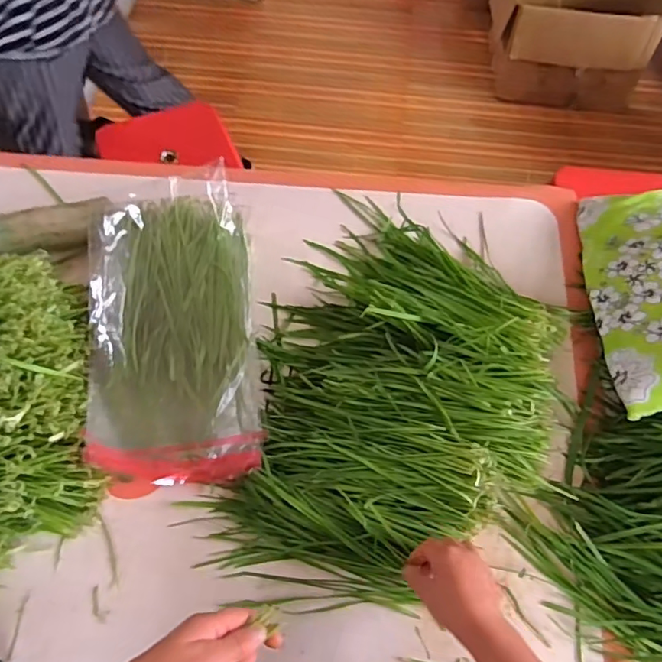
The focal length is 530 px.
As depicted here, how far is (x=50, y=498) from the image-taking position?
1.970 feet

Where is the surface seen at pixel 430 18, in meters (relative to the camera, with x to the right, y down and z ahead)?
(0.401, -1.178, 2.236)

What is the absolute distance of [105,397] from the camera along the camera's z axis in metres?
0.635

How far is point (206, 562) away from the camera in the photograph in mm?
577

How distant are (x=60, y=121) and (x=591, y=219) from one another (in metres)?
1.032

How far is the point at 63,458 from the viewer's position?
1.933ft

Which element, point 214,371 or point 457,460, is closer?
point 457,460

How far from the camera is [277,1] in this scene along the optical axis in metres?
2.312

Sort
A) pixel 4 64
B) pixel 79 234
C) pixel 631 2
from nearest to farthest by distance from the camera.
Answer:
pixel 79 234, pixel 4 64, pixel 631 2

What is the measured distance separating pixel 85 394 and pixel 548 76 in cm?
182.0

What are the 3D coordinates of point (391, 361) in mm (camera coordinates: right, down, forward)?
(77, 43, 649)

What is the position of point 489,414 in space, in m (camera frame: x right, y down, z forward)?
(0.184, 0.099, 0.586)

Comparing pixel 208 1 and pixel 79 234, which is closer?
pixel 79 234

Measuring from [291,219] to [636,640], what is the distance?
2.343ft

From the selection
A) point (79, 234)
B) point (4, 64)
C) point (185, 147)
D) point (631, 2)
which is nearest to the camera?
point (79, 234)

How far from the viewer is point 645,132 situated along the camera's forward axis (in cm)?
188.6

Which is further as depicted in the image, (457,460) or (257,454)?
(257,454)

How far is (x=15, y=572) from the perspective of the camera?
0.576 m

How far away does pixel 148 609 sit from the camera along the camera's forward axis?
1.831 feet

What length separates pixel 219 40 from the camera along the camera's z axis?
7.097 ft

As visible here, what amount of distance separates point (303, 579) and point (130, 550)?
0.663 ft

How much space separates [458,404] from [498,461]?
8.2cm

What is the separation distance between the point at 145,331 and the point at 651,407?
23.95 inches
